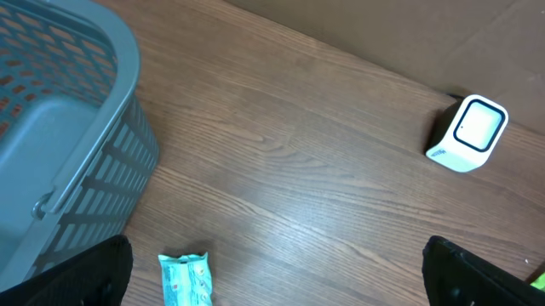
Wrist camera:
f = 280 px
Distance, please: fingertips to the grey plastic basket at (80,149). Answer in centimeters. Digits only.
20
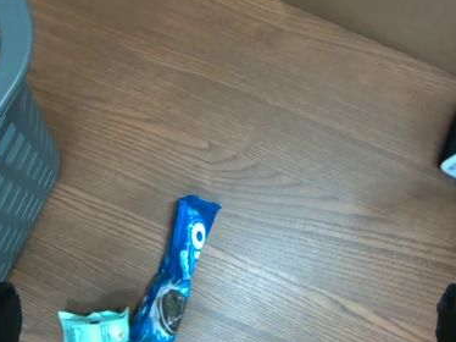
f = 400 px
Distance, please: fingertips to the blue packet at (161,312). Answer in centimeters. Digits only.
36
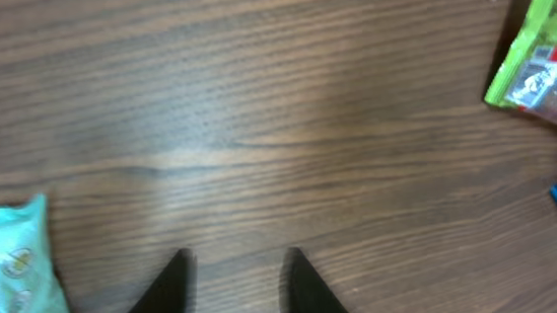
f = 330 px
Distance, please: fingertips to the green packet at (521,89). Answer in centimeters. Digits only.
30
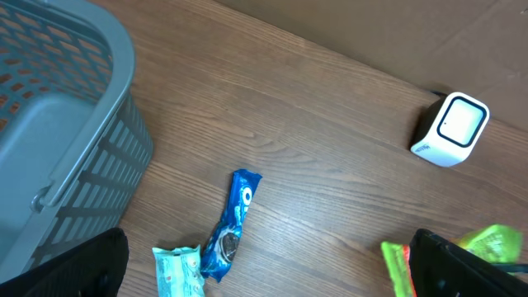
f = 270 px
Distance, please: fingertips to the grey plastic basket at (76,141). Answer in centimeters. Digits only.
20
